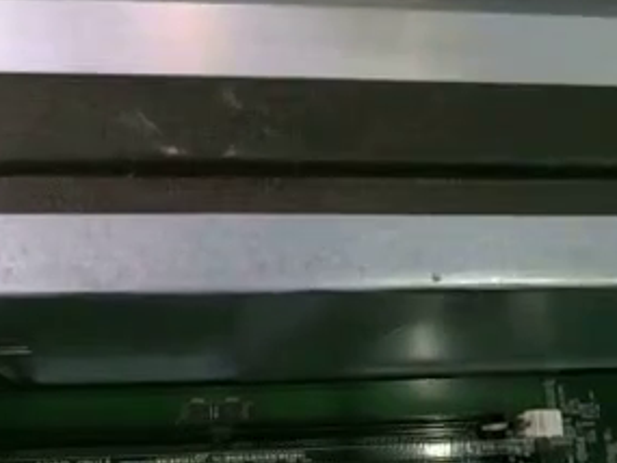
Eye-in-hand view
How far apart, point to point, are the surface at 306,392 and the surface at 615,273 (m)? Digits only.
0.147
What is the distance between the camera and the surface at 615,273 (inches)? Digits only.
3.0
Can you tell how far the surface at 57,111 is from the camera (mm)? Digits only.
69
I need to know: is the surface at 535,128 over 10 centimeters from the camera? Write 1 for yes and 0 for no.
0
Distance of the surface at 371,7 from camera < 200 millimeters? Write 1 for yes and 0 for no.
0
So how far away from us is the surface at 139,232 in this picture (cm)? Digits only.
6.9
